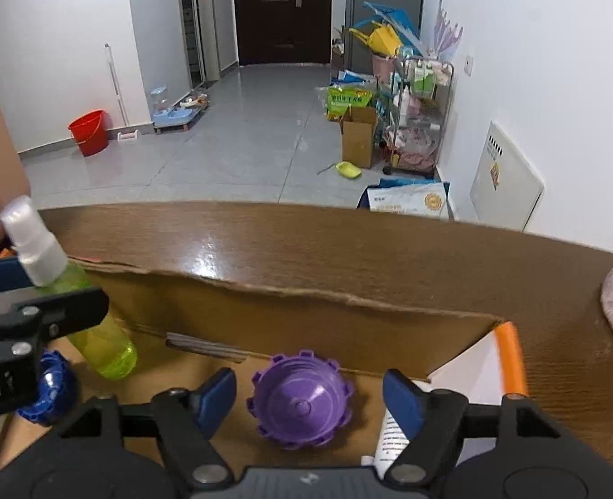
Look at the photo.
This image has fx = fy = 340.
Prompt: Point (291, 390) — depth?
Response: 163 mm

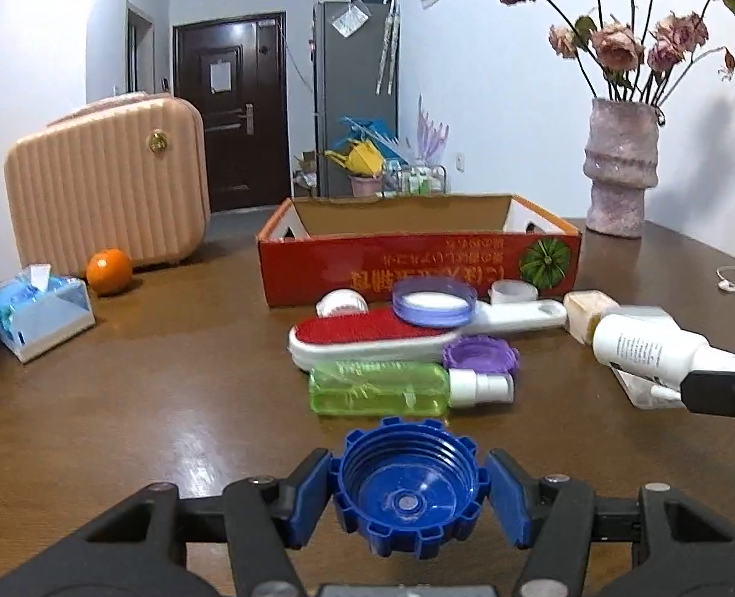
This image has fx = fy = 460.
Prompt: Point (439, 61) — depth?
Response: 2176 mm

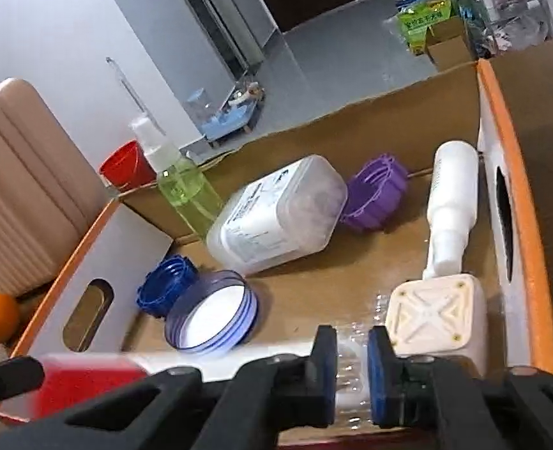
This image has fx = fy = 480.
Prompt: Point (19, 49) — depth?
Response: 2667 mm

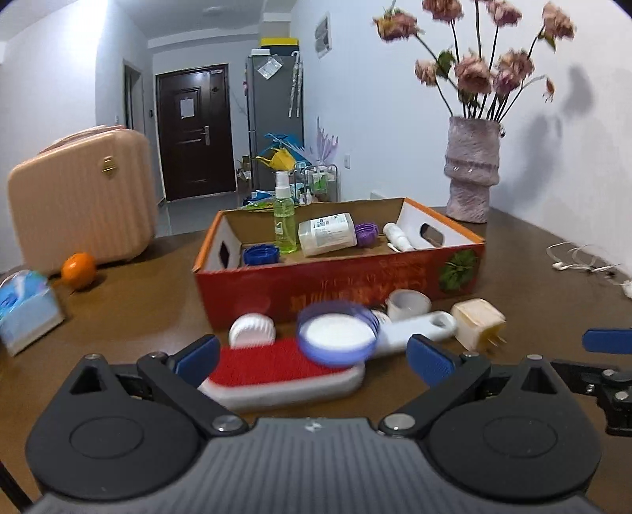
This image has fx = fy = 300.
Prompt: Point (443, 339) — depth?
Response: 270 mm

